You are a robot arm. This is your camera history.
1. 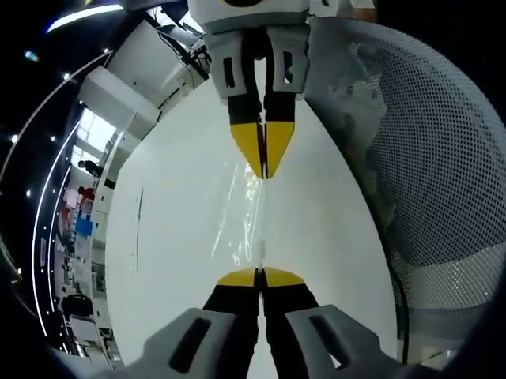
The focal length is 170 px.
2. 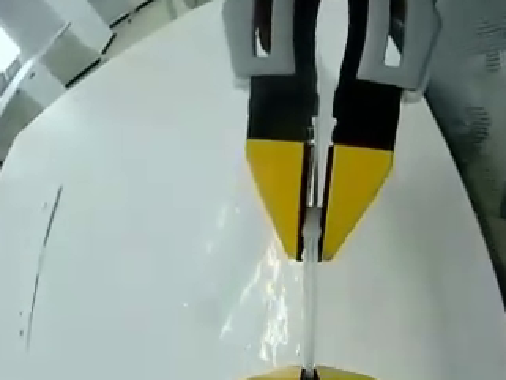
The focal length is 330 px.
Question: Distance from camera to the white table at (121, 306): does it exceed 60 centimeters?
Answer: nope

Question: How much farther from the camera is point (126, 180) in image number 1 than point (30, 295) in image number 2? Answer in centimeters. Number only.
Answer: 27.1

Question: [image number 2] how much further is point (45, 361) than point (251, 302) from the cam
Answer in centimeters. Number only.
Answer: 8.7

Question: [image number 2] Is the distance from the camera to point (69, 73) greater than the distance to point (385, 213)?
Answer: yep

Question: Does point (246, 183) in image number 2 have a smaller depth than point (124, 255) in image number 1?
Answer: yep

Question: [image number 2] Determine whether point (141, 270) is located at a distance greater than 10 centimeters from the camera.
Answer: yep

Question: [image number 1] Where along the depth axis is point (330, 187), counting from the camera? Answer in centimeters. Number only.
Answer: 20.5

